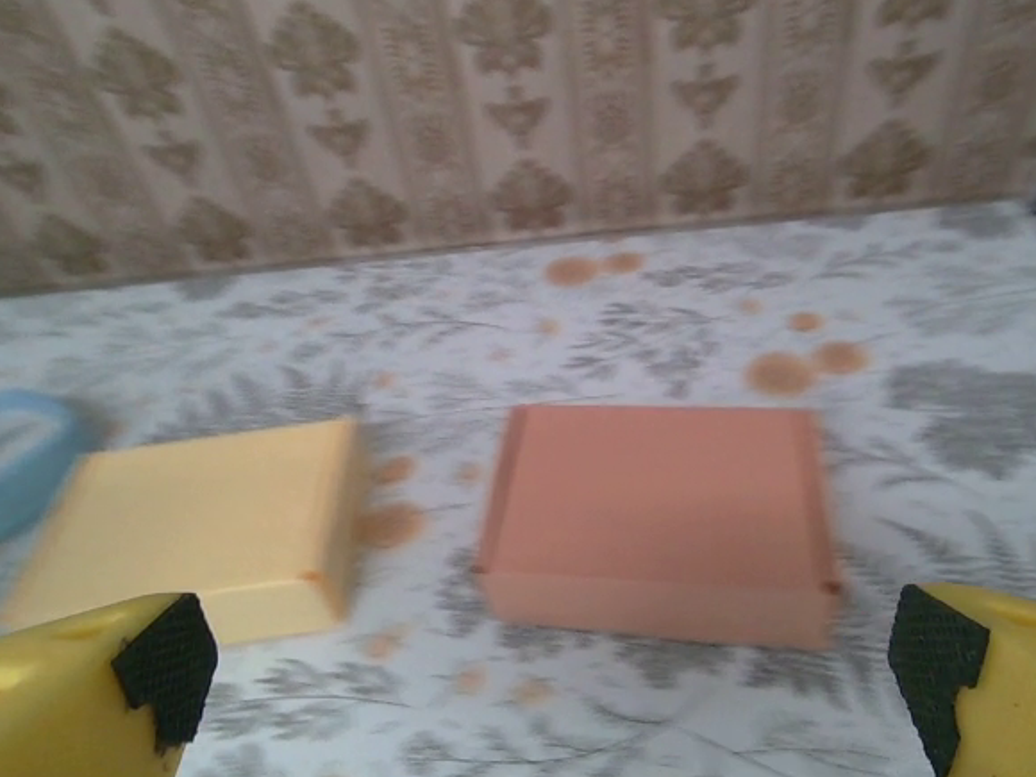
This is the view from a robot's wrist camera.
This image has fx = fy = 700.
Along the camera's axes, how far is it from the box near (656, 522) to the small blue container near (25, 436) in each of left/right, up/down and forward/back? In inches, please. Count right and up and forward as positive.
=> -14.4, +1.0, +4.5
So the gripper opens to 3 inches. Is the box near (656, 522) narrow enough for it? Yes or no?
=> no
